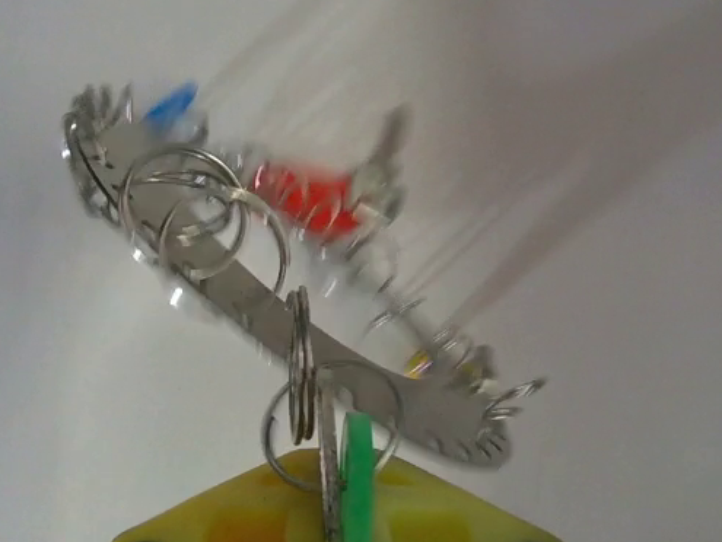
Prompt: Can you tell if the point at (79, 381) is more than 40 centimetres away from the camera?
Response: no

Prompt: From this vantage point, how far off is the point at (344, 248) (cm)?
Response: 23.4 centimetres

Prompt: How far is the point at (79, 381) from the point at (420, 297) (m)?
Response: 0.135 metres

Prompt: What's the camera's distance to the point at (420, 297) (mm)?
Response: 240 millimetres

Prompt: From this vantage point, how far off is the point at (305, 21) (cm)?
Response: 24.2 centimetres

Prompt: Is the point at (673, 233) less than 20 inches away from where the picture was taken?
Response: yes

